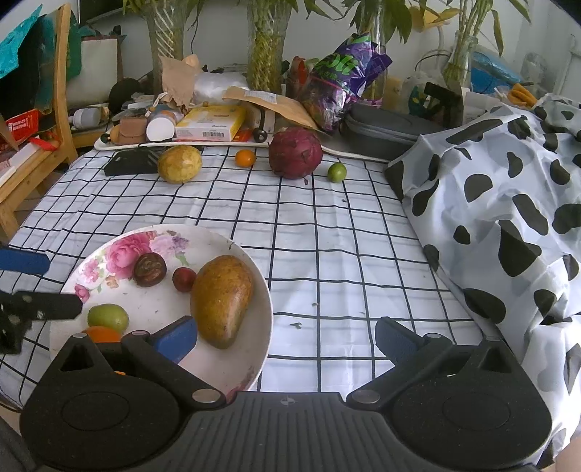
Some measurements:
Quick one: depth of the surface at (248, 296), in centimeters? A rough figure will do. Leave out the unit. 21
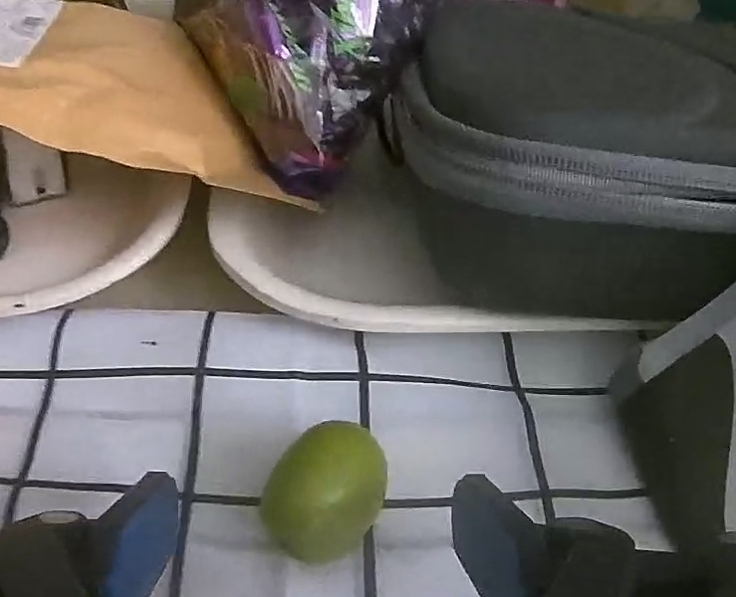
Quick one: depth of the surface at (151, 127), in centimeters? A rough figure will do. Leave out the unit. 23
